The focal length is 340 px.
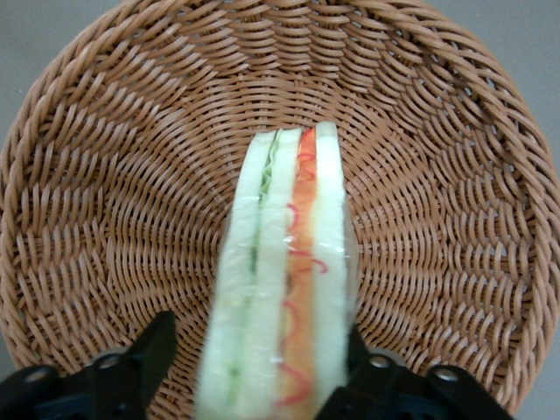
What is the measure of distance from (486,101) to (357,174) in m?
0.074

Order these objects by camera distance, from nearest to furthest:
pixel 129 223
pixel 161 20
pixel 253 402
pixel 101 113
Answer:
pixel 253 402
pixel 161 20
pixel 101 113
pixel 129 223

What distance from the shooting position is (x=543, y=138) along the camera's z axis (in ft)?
0.514

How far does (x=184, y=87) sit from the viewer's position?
200 millimetres

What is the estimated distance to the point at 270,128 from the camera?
20.4 centimetres

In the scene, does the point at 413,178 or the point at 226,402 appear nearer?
the point at 226,402

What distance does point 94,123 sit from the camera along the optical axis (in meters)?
0.190

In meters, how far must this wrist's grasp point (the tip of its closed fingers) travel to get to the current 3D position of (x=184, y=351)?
0.086

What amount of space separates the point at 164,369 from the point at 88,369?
0.129 ft

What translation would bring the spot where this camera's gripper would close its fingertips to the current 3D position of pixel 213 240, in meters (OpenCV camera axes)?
(-0.032, -0.036, 0.051)

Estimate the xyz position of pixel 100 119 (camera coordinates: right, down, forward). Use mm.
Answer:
(-103, -54, 191)

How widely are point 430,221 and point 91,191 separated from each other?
0.208 m

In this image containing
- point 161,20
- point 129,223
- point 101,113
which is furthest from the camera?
point 129,223

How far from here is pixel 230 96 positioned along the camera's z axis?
0.204 meters

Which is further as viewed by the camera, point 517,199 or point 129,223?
point 129,223

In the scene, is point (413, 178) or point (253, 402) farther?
point (413, 178)

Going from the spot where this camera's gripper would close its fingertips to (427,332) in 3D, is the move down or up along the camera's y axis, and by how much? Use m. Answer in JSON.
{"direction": "down", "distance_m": 0.021}

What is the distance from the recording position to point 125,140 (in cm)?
20.7

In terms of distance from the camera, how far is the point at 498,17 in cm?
20.6

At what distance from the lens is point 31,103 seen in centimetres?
17.0

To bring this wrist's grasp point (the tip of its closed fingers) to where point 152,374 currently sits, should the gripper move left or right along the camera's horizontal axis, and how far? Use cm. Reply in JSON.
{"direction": "left", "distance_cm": 3.7}

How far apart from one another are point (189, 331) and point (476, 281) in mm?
177

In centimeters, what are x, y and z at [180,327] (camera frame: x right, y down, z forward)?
(-6.6, 7.3, 21.9)

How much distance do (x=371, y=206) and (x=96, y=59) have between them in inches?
6.62

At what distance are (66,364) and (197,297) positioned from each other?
3.20 inches

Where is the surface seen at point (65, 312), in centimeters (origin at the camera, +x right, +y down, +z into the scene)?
(-12.9, 5.9, 20.1)

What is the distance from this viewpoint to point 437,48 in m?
0.155
